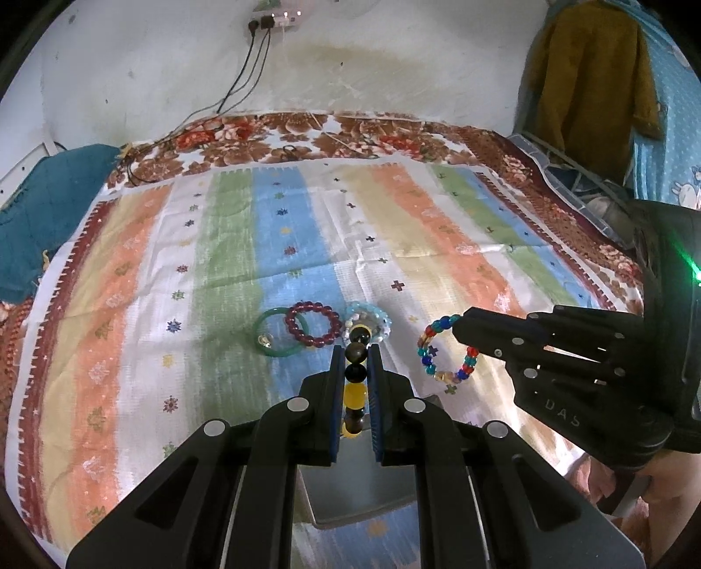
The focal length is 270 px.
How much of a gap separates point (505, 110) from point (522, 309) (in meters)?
1.116

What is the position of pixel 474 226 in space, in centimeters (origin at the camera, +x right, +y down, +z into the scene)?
(27.7, -14.7, 57.3)

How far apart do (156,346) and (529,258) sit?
722mm

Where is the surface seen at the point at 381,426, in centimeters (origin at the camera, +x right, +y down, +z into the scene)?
(0.8, 4.2, 7.4)

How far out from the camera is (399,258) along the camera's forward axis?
1.448 ft

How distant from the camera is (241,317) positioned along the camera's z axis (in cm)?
33.3

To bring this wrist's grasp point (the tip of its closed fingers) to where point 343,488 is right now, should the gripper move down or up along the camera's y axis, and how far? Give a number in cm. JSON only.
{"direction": "down", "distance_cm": 16.0}

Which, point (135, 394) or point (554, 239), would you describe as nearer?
point (135, 394)

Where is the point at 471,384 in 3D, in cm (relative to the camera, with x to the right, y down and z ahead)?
(14.6, 12.0, 30.2)

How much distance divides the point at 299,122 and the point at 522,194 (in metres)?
0.825

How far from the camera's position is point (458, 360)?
326mm

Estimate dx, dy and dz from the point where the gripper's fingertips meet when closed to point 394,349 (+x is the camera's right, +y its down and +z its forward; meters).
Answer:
(0.049, 0.041, 0.199)

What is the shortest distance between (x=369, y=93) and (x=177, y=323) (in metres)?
0.946

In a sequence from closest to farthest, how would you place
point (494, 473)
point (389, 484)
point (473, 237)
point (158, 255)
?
1. point (494, 473)
2. point (389, 484)
3. point (158, 255)
4. point (473, 237)

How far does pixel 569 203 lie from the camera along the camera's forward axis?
0.823 metres

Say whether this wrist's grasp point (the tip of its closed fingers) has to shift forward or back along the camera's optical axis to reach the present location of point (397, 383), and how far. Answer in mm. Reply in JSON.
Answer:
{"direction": "back", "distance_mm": 36}

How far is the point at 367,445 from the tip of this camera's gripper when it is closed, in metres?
0.170

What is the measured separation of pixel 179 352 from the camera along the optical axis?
276 millimetres

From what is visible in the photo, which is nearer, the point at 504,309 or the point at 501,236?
the point at 504,309

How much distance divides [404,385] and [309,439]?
0.133ft

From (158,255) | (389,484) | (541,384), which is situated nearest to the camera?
(541,384)

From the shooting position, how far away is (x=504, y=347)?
0.418 ft

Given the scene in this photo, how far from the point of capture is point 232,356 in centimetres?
29.2

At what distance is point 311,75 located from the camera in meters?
0.687

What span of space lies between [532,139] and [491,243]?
2.999 feet

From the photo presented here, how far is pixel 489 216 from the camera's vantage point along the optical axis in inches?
24.67

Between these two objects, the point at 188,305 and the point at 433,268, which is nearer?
the point at 188,305
